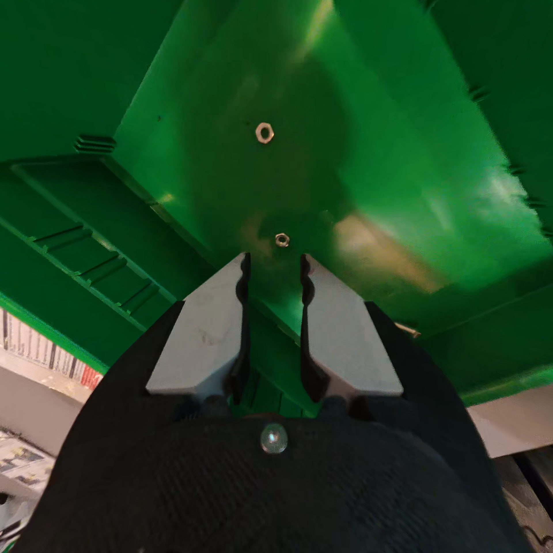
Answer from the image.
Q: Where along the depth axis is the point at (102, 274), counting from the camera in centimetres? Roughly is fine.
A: 12
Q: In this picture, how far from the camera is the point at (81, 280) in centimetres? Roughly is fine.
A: 12
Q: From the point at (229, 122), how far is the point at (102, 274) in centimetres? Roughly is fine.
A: 11
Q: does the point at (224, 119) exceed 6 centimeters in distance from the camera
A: Yes.
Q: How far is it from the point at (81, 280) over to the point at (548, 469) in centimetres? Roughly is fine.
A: 224
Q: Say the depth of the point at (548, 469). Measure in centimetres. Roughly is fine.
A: 128
